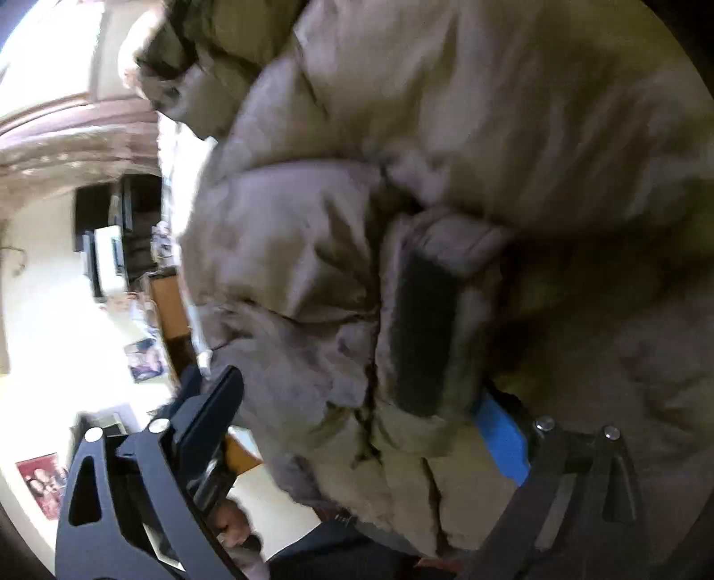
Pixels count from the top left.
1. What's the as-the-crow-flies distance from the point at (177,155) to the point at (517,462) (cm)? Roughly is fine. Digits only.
95
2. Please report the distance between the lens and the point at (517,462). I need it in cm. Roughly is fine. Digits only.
6
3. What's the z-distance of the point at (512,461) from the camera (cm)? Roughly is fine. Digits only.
7
